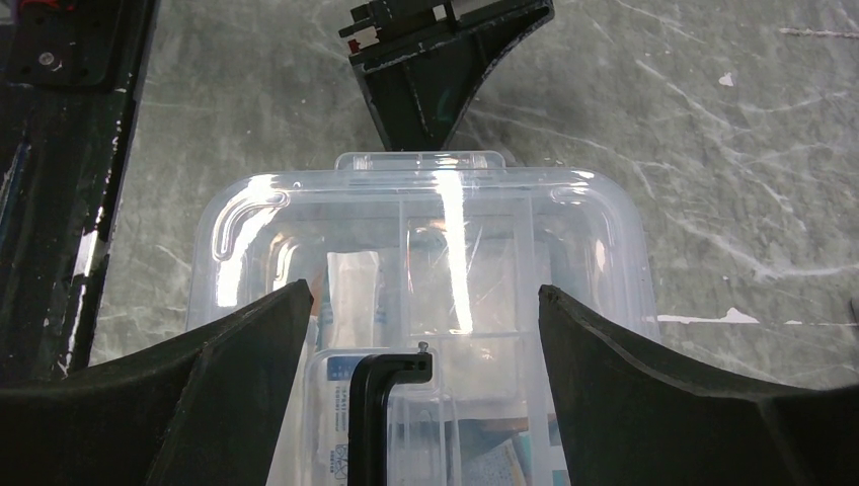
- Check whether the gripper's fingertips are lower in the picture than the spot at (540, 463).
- no
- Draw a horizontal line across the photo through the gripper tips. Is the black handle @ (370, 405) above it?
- no
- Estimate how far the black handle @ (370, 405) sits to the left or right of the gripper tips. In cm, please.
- left by 1.2 cm
